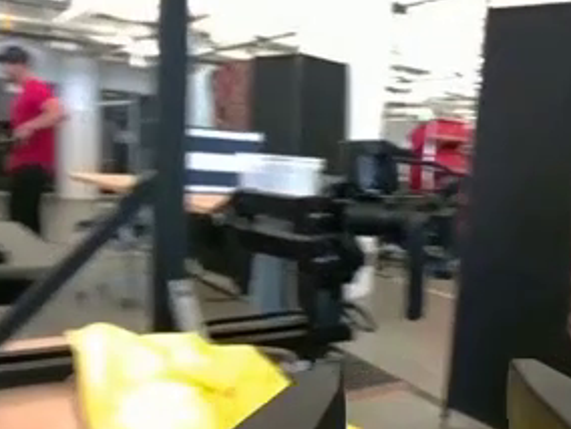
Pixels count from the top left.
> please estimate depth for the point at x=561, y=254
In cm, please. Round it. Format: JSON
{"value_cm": 238}
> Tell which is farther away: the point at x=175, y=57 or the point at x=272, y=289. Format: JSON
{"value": "point at x=272, y=289"}
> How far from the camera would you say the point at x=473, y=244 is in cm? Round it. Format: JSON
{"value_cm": 274}
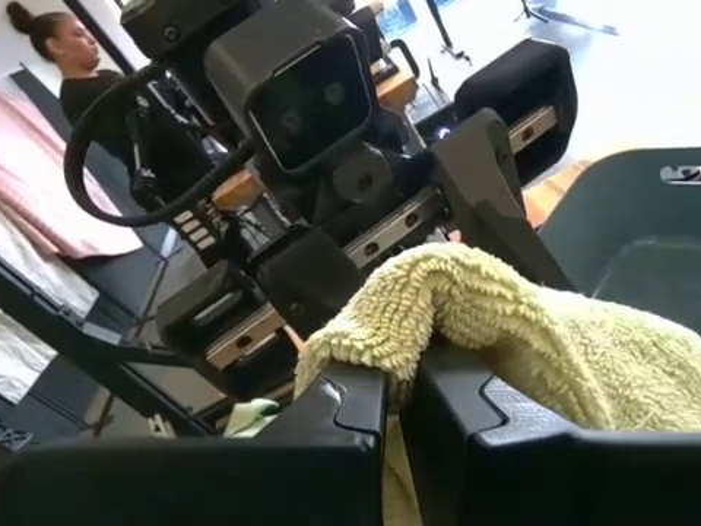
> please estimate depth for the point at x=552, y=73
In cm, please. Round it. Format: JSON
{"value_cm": 18}
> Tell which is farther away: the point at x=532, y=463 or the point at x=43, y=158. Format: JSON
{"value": "point at x=43, y=158"}
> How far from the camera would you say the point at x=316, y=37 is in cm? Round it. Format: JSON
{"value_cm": 15}
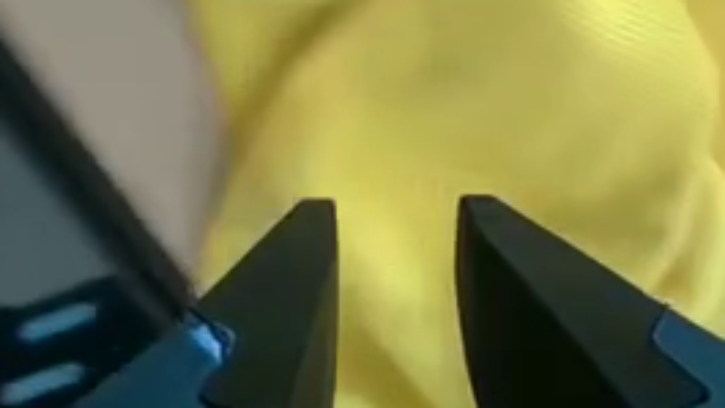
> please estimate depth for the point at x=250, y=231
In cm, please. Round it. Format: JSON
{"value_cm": 28}
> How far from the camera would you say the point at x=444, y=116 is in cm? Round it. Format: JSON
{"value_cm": 24}
